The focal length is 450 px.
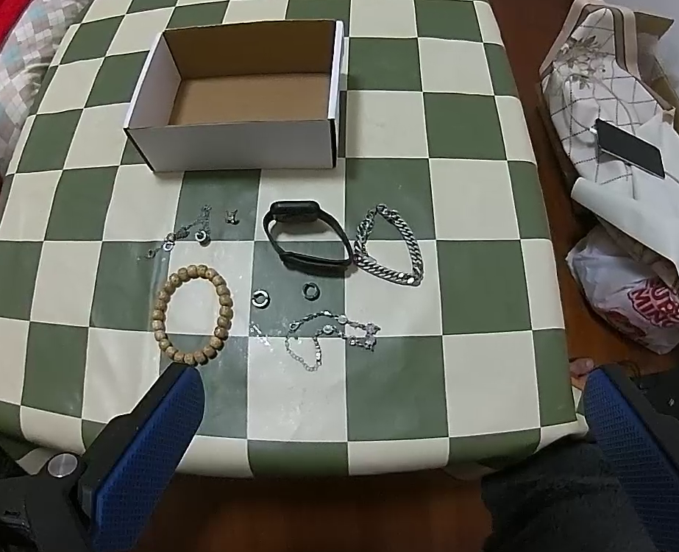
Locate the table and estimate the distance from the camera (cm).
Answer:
[457,208], 36.1 cm

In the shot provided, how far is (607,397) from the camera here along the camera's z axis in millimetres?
91

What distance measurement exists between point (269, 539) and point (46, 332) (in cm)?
50.7

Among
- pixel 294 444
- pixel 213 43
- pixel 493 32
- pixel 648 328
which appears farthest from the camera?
pixel 648 328

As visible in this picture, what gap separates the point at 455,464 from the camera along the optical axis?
1.015ft

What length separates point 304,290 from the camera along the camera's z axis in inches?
13.51

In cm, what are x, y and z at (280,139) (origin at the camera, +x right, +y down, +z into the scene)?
(-4.7, -10.3, 33.5)

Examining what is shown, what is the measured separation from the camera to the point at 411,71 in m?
0.408

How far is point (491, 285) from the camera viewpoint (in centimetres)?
34.1

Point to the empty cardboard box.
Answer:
(243, 149)

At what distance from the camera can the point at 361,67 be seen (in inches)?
16.19

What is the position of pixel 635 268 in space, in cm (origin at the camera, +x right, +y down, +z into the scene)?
(47.6, -0.4, 62.4)

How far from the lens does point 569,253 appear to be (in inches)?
30.07

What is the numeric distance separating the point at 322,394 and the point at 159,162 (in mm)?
236

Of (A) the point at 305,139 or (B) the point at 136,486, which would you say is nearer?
(B) the point at 136,486

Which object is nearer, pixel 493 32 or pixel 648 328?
pixel 493 32

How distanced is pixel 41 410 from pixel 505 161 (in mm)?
464

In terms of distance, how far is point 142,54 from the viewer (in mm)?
431

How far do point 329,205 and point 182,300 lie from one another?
142mm
